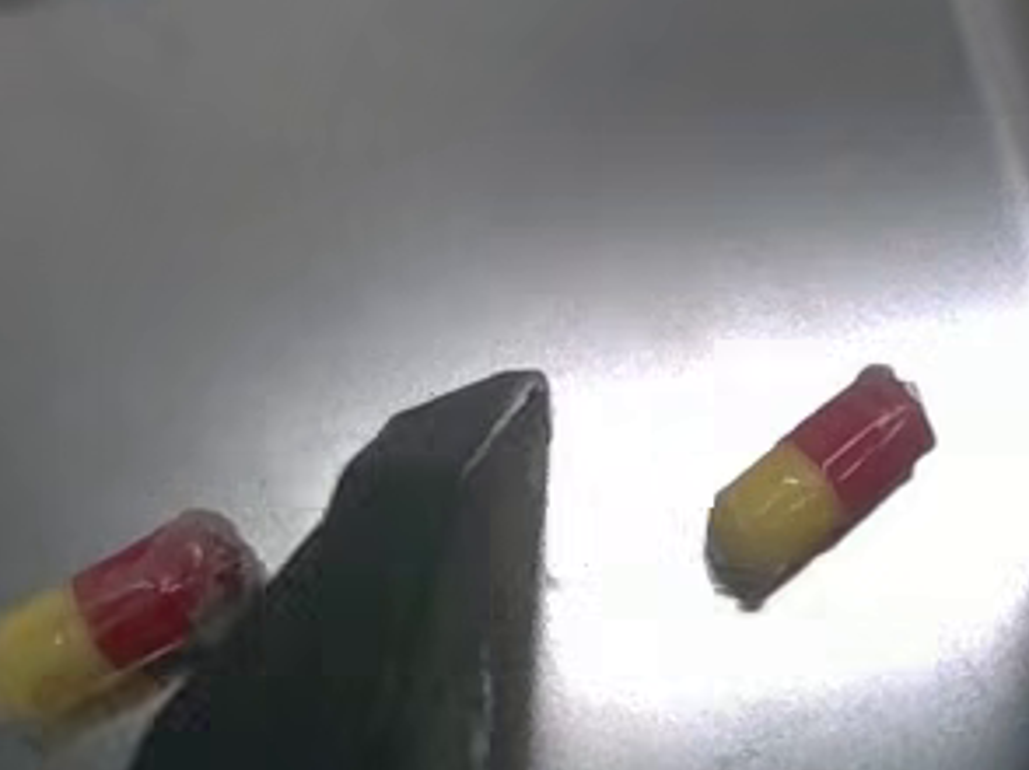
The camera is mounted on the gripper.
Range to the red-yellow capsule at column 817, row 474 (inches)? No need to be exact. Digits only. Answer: 4
